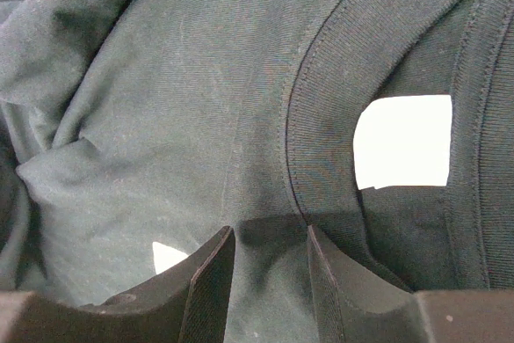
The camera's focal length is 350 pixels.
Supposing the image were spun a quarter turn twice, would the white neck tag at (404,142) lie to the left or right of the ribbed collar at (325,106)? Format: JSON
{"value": "left"}
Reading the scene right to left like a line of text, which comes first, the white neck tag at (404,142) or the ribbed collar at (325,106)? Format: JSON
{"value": "the white neck tag"}
